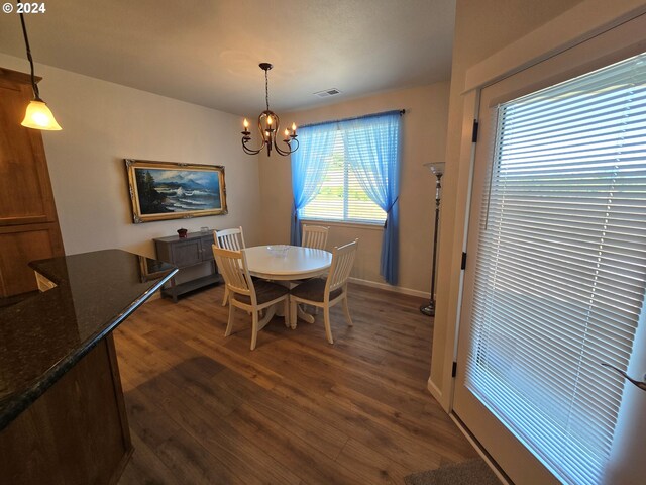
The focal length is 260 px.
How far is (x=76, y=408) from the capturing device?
3.62 feet

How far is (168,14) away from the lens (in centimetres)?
189

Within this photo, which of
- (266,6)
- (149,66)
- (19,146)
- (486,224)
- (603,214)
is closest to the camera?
(603,214)

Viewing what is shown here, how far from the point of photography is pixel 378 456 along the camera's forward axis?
1496 mm

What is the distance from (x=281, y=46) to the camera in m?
2.34

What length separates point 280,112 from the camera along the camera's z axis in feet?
14.7

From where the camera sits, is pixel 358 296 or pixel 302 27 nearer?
pixel 302 27

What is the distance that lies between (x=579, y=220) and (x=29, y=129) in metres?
3.70

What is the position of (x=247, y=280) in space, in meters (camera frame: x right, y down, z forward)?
(-0.68, 0.34, 2.36)

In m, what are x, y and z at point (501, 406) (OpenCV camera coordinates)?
(0.94, 0.87, 1.38)

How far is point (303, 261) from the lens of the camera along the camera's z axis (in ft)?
9.35

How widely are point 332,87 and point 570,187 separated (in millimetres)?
3021

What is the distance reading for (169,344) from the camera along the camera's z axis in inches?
102

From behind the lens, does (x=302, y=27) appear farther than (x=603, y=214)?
Yes

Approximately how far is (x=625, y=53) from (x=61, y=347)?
1.98 meters

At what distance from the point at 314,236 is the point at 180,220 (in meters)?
2.02

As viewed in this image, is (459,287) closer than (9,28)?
Yes

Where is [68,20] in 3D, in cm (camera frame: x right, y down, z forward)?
(-189, -164, 193)

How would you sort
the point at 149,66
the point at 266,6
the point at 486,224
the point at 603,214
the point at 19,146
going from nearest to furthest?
the point at 603,214 < the point at 486,224 < the point at 266,6 < the point at 19,146 < the point at 149,66

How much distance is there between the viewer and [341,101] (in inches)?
153

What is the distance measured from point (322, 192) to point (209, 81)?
6.99 feet

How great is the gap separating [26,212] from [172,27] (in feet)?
6.44

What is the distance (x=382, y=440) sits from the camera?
1.59 metres
